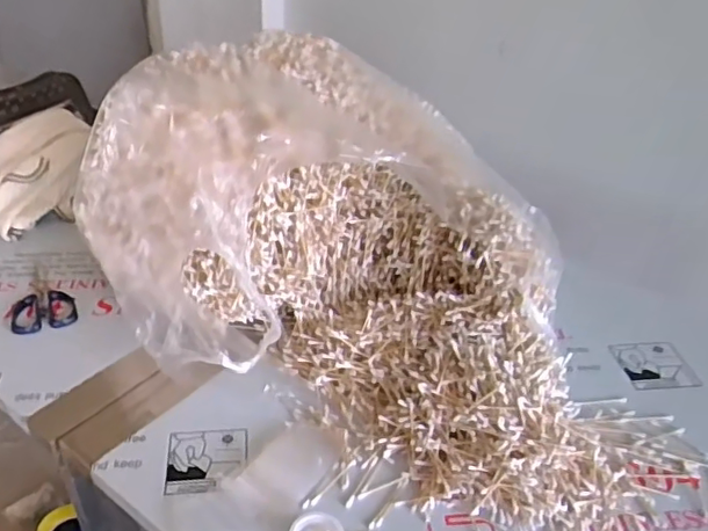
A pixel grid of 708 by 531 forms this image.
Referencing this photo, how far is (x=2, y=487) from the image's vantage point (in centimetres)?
114.2

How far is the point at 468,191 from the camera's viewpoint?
87.8 centimetres

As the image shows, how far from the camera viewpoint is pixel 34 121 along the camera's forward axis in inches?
44.59

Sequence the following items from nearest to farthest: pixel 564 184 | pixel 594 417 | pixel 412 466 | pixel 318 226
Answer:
pixel 412 466
pixel 594 417
pixel 318 226
pixel 564 184

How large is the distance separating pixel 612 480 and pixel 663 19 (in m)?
0.962

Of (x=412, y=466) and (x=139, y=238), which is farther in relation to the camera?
(x=139, y=238)

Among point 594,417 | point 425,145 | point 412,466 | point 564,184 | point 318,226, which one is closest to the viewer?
point 412,466

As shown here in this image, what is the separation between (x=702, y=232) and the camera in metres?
1.155

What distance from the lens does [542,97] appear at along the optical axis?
151.1cm

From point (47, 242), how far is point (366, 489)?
69.9 cm

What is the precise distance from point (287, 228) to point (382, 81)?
26.8 centimetres

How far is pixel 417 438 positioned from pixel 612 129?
35.47 inches

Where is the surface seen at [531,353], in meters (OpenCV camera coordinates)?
(0.214, 0.108, 0.808)

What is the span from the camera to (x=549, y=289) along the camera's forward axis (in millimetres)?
857

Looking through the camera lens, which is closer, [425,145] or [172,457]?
[172,457]

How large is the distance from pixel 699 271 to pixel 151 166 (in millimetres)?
898

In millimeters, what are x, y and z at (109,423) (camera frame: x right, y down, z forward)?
(-305, 198, 790)

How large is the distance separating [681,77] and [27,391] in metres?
1.216

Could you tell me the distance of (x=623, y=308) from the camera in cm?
128.1

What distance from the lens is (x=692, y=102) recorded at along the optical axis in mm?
1229

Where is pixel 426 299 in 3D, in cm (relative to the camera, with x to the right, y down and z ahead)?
(9.3, 4.6, 86.1)

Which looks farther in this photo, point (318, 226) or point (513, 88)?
point (513, 88)

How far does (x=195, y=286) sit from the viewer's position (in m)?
0.855
